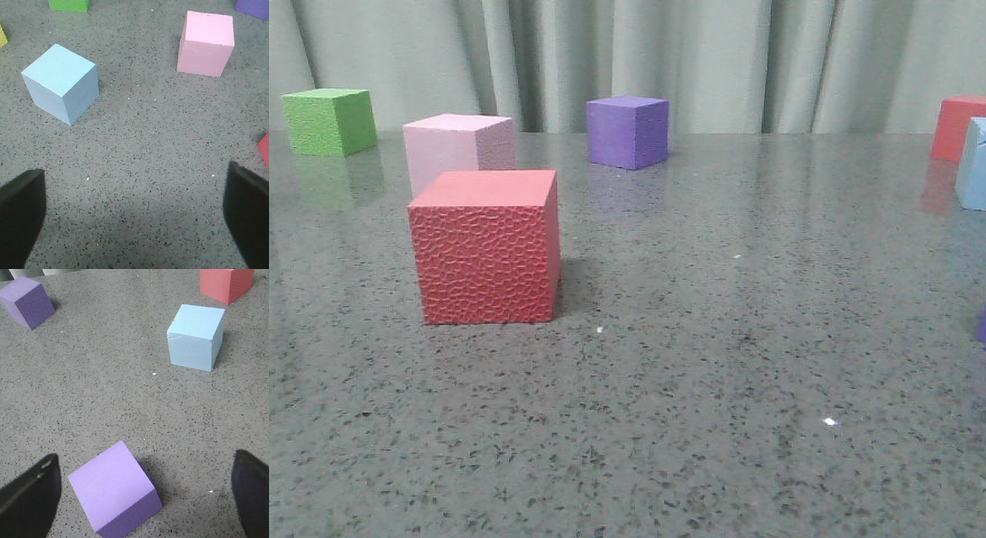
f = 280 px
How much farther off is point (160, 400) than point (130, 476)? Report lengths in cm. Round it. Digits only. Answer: 11
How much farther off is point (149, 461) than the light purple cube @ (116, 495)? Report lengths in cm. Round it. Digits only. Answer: 8
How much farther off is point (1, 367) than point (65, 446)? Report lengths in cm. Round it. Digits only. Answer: 11
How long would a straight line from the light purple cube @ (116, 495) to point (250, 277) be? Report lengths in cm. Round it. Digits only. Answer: 41
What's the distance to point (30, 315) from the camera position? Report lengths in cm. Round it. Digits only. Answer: 49
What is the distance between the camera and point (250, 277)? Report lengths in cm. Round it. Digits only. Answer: 44
